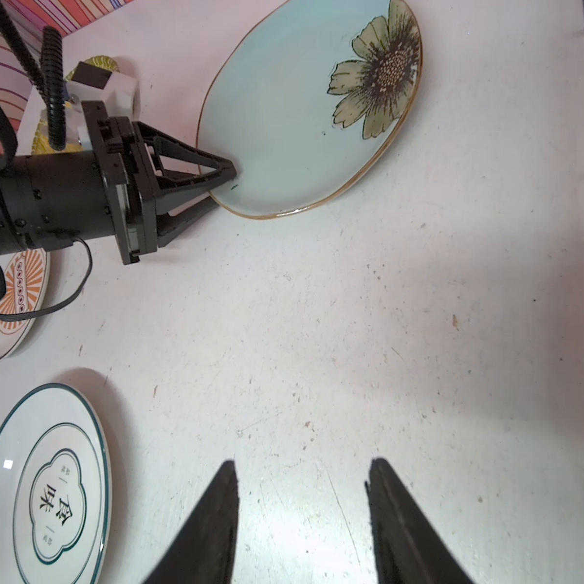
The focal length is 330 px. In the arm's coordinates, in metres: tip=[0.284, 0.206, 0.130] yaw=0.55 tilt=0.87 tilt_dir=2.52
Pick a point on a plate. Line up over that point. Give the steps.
Plate: at (308, 102)
Going straight down, the gripper lands at: (392, 443)
Error right in the picture ≈ -0.050 m
Error up in the picture ≈ 0.255 m
Picture right, in the arm's axes = (cos(yaw), sin(yaw)) = (cos(0.55), sin(0.55)) = (0.853, 0.523)
Picture up, in the arm's axes = (-sin(yaw), cos(yaw)) = (-0.523, 0.853)
Move = error right · picture right + error up · picture up = -0.050 · (0.853, 0.523) + 0.255 · (-0.523, 0.853) = (-0.176, 0.191) m
Target = tip + move = (0.284, 0.206) + (-0.176, 0.191) = (0.108, 0.397) m
Distance to move = √((-0.176)² + 0.191²) = 0.260 m
Lined up before the move (within 0.02 m)? 0.260 ≥ 0.02, so no
